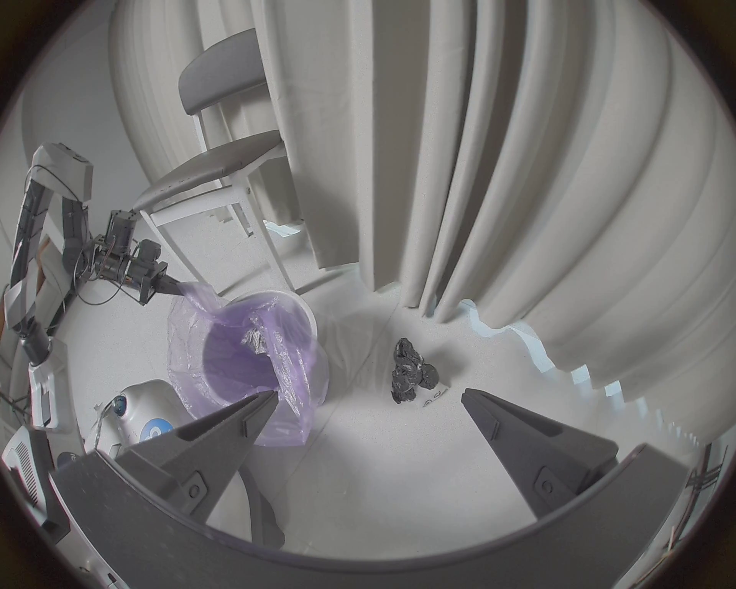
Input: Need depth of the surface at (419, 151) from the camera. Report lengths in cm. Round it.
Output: 32 cm
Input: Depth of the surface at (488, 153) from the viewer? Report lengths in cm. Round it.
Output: 22 cm
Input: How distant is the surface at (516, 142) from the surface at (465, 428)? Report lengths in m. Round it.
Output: 0.57 m
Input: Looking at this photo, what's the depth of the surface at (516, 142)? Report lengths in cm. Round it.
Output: 17 cm
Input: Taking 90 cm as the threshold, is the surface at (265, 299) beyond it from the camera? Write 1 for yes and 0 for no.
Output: 0
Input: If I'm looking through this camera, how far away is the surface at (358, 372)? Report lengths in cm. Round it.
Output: 50 cm
